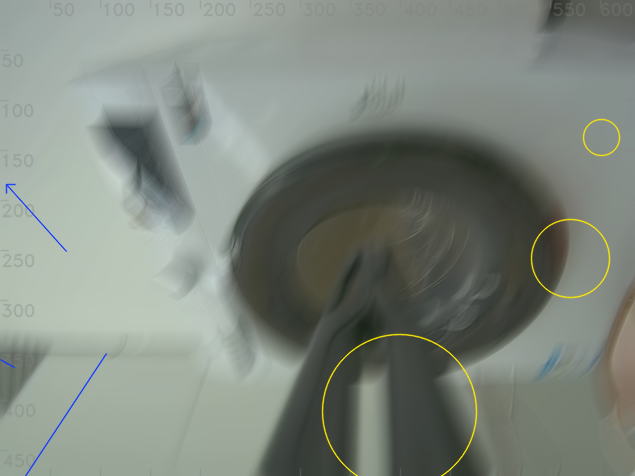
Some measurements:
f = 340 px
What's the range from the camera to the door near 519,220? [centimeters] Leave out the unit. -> 41.0
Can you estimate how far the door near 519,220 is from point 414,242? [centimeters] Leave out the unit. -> 17.8
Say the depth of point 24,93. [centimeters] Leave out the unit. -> 97.9
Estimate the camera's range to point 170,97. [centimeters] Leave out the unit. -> 40.6
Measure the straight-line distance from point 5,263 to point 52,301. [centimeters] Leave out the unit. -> 21.3
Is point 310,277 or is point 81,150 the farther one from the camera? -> point 81,150
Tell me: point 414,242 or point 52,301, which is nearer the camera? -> point 414,242
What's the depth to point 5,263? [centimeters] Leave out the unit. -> 137.8
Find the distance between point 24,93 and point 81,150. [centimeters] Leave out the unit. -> 18.6
